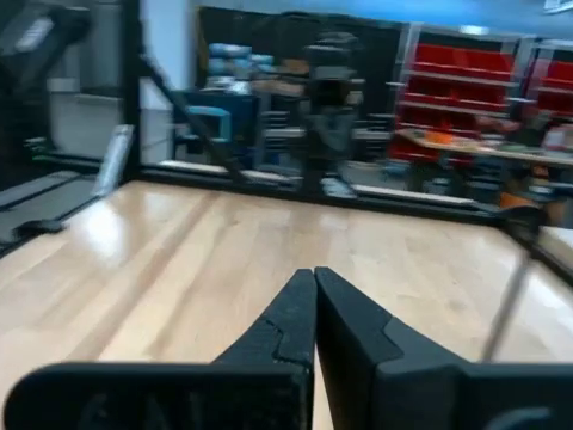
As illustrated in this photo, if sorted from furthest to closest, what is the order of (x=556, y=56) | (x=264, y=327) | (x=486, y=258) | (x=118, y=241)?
(x=556, y=56) > (x=486, y=258) > (x=118, y=241) > (x=264, y=327)

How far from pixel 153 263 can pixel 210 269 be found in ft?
0.203

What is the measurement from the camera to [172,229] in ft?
1.601

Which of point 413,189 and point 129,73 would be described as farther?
point 413,189

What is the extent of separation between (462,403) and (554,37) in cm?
382.4

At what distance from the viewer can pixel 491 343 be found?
36.5cm

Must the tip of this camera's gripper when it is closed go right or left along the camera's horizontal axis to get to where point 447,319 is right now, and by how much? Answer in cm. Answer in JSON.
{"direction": "right", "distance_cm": 15.4}

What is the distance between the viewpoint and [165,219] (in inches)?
20.27

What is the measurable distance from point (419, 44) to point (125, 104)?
2841 mm

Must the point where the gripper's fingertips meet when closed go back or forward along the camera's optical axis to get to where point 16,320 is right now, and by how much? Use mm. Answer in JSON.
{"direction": "forward", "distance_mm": 196}

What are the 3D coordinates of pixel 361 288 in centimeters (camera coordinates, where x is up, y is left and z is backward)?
(-8.0, -8.0, -42.3)

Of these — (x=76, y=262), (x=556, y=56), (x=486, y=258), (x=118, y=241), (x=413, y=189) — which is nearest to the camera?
(x=76, y=262)

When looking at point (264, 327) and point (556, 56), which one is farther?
point (556, 56)

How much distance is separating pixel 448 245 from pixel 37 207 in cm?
56.5

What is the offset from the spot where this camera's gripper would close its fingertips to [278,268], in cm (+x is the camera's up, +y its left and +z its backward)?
(-4.2, 1.6, -33.0)

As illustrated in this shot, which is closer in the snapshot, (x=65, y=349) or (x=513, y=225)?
(x=65, y=349)

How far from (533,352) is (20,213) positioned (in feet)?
1.926

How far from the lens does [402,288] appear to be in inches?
17.12

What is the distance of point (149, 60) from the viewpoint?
66.7 cm

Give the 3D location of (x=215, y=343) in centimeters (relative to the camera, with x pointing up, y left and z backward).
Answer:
(-10.6, 5.9, -31.6)

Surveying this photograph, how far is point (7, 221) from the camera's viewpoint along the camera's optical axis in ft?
1.471

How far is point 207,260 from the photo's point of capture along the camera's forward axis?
0.432m

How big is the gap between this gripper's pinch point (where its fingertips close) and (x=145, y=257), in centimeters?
35.1

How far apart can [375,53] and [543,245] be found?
2.771 m

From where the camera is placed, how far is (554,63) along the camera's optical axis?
2.895 meters

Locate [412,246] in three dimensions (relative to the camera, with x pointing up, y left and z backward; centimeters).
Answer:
(-4.3, -17.2, -53.8)

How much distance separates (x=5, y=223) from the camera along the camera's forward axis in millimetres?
445
